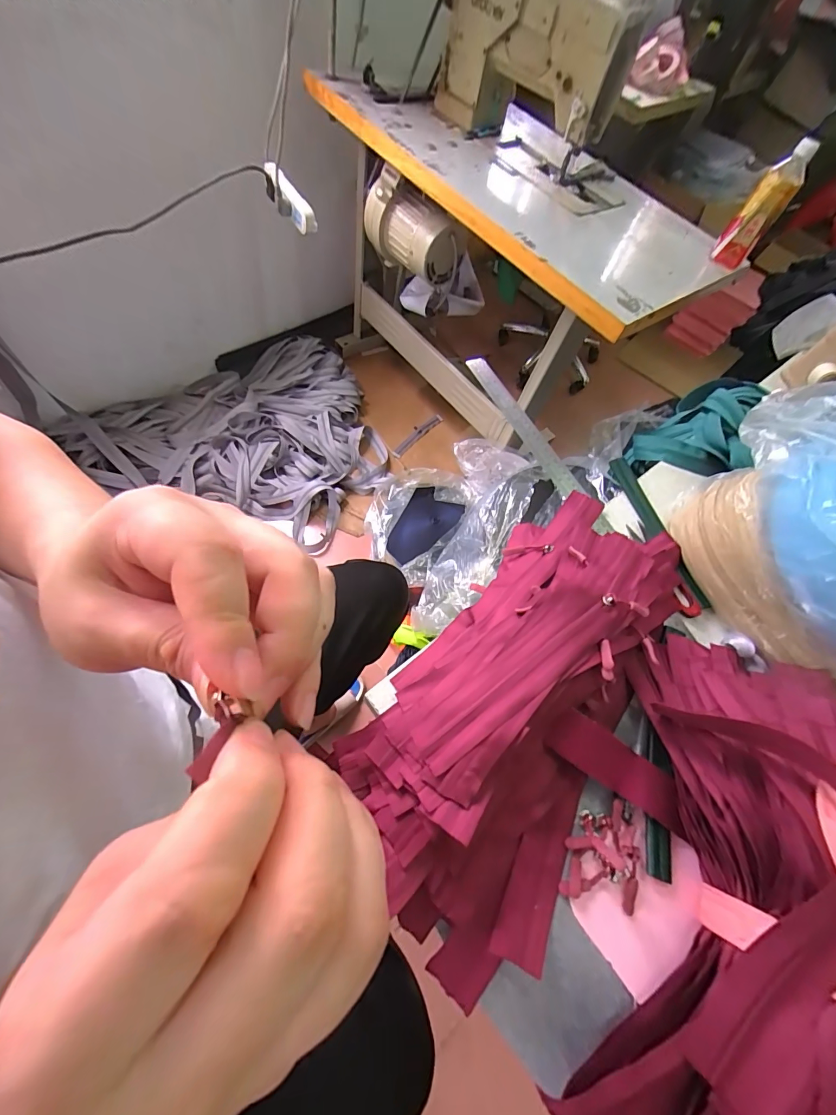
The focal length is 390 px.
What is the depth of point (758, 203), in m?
0.780
